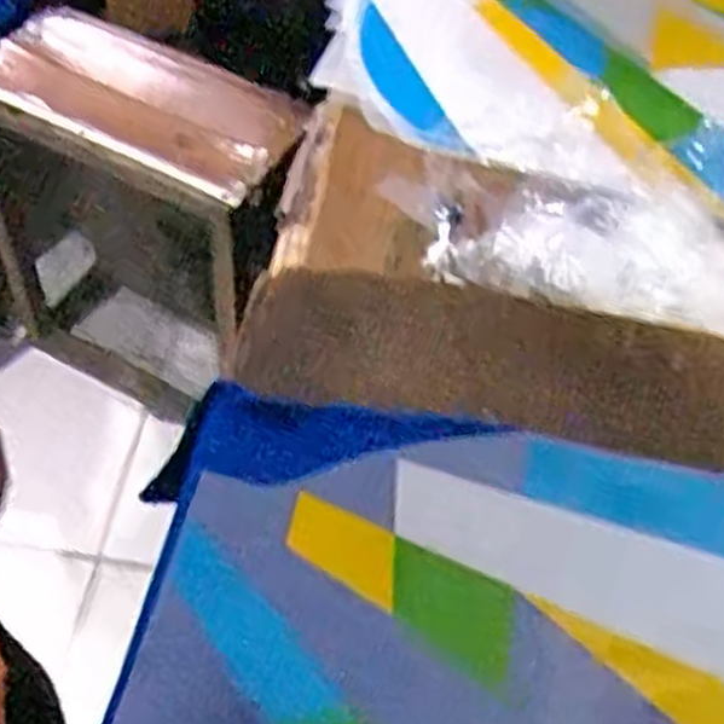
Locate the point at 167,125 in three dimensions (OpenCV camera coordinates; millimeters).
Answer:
(-261, -317, 1244)

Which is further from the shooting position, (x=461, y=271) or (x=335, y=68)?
(x=335, y=68)

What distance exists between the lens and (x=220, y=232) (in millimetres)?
1245

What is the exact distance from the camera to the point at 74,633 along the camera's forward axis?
4.924ft

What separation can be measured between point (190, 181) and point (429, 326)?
55.8 cm

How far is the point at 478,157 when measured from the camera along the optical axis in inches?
36.43

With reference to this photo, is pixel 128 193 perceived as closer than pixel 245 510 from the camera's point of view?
No

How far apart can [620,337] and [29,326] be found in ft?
3.994

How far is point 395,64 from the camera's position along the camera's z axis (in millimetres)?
1001

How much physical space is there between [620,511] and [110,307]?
1222mm

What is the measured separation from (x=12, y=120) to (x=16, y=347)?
544mm

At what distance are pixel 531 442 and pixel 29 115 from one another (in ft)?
2.991

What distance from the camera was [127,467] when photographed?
1705 mm

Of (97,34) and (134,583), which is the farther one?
(134,583)

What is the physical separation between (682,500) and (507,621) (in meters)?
0.164

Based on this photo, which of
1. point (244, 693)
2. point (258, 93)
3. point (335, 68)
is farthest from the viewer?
point (258, 93)

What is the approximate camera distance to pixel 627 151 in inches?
35.52

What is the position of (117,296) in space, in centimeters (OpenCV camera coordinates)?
(-44.4, -11.9, 170.0)

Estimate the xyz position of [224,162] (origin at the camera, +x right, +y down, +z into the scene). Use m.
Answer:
(-0.179, -0.259, 1.212)

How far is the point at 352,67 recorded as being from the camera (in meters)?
0.989

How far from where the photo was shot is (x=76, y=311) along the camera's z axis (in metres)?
1.705

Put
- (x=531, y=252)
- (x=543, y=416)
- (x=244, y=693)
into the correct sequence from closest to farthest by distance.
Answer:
(x=244, y=693), (x=543, y=416), (x=531, y=252)

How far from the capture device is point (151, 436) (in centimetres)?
168.7
